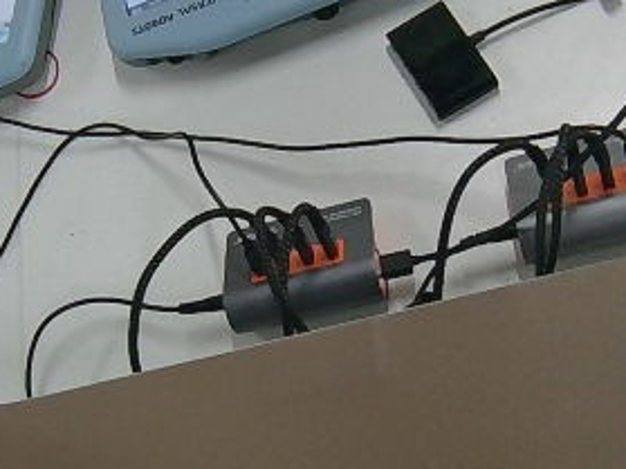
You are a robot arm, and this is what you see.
1. How far from point (238, 265) is point (539, 173) (cm)? Return JSON.
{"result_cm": 18.4}
2. Distance from camera to point (238, 265): does it exceed 90 centimeters? Return JSON.
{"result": false}
3. How far are point (281, 160) and point (209, 155) from each other (cm)? Return JSON.
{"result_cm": 5.2}
4. Is the gap between the camera and point (209, 155) smaller than 30 centimeters? Return JSON.
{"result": false}
5. Report the depth value at point (575, 418). (Unit: cm) Return JSON.
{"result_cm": 45.0}
6. Need depth of point (384, 138) from the camera. (Unit: cm) Return JSON.
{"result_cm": 66.2}
